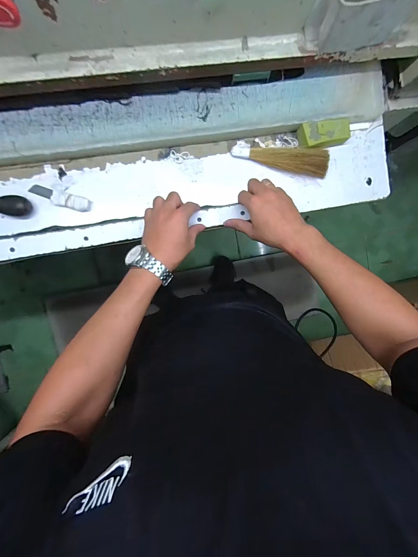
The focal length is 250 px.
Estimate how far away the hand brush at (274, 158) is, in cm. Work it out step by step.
Opposite edges: (231, 148), (328, 165)
Real size across the line of sight ≈ 19.2 cm
Size in pixels = √((328 − 231)² + (165 − 148)²) = 98 px
Distance from the camera = focal length × real size / size in pixels = 250 × 19.2 / 98 = 49.0 cm
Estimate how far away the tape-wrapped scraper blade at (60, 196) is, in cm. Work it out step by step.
Opposite edges: (28, 189), (92, 206)
Real size across the line of sight ≈ 12.1 cm
Size in pixels = √((92 − 28)² + (206 − 189)²) = 66 px
Distance from the camera = focal length × real size / size in pixels = 250 × 12.1 / 66 = 45.8 cm
